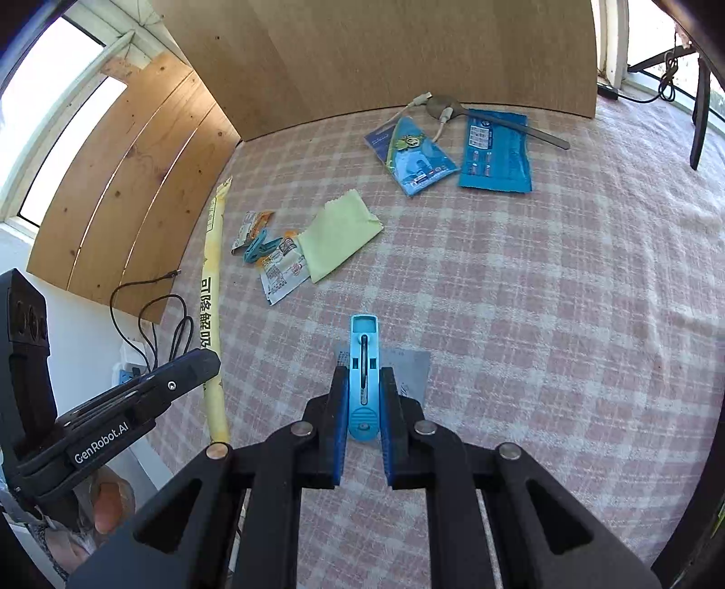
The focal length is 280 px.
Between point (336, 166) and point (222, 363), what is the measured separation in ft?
0.849

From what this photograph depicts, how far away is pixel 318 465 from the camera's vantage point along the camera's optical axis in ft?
0.219

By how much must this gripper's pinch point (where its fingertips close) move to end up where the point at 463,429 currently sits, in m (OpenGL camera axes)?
(0.068, -0.051, -0.040)

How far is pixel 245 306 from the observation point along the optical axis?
0.934ft

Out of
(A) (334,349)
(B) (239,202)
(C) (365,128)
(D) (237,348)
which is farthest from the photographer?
(B) (239,202)

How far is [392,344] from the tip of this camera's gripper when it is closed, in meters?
0.081

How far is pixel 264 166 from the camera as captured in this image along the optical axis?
0.361 meters

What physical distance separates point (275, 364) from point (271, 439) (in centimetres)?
18.4

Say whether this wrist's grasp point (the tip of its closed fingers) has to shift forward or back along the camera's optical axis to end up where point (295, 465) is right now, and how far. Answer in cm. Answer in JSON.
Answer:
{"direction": "back", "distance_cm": 6.4}

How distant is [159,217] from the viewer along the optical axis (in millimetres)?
342

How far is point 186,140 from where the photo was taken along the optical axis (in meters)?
0.350

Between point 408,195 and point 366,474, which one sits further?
point 408,195

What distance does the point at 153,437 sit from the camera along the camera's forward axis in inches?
12.01

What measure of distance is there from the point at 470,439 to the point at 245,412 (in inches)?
8.19

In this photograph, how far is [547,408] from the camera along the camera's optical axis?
14.9cm

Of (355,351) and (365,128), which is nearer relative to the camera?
(355,351)

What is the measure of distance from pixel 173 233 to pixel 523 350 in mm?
486

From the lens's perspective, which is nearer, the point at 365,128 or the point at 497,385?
the point at 497,385

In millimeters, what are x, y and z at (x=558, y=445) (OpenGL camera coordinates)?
(134, -98, -137)

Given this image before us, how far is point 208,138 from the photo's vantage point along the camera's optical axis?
0.383 metres

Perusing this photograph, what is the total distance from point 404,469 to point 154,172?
1.645 ft

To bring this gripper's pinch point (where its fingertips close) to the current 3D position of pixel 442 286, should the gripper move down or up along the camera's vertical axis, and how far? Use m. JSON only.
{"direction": "up", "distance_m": 0.048}

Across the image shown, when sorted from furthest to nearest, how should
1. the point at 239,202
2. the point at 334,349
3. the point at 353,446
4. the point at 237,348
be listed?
1. the point at 239,202
2. the point at 237,348
3. the point at 334,349
4. the point at 353,446

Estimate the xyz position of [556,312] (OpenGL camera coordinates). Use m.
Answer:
(0.138, -0.008, -0.165)

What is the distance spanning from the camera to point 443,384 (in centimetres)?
18.5

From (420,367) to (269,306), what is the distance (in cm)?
16.0

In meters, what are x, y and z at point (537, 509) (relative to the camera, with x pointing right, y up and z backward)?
(0.045, -0.054, -0.046)
